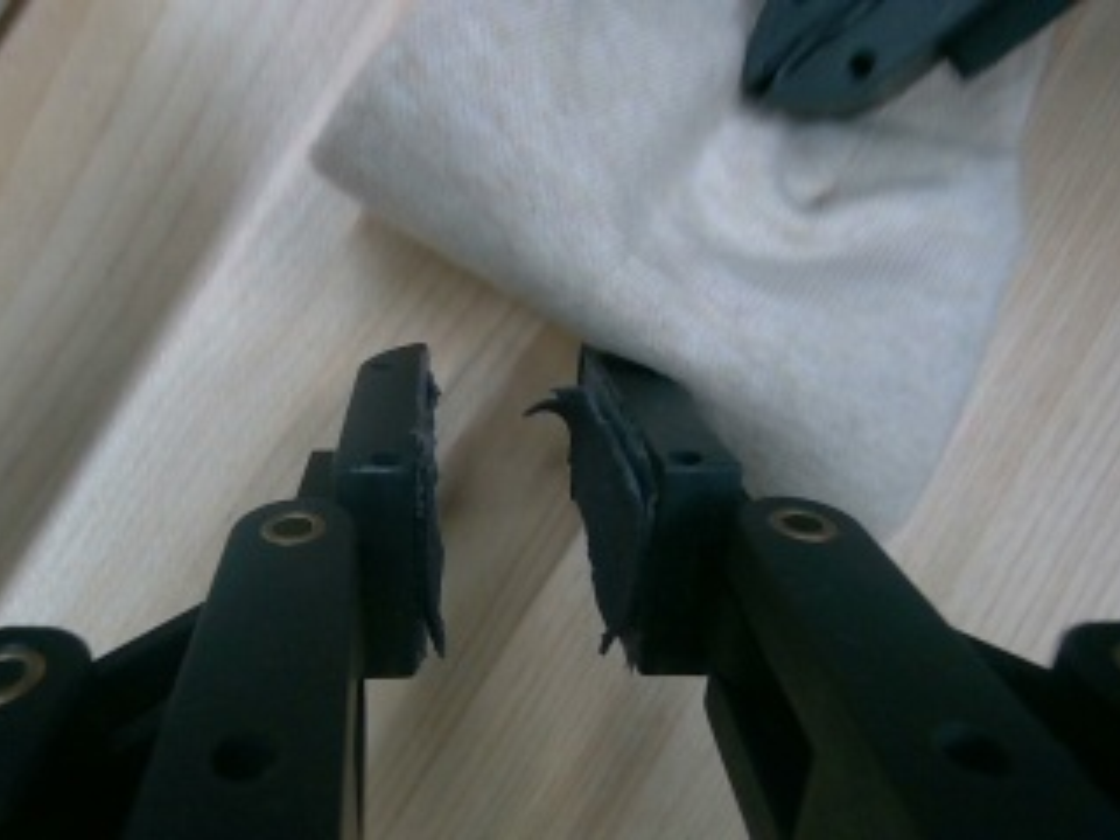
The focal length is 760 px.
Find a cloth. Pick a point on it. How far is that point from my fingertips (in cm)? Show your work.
Where the fingertips would meet: at (485, 387), depth ≈ 10.8 cm
Cloth: at (775, 253), depth ≈ 9.3 cm
Forward = object depth − fingertip depth = 9.3 − 10.8 = -1.5 cm
Right of the fingertips ≈ 3.5 cm
Down from the fingertips ≈ -1.6 cm
Total distance = √(forward² + right² + down²) = √((-1.5)² + 3.5² + (-1.6)²) = 4.1 cm
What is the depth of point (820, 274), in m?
0.092
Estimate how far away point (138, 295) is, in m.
0.114
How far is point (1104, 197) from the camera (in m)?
0.123
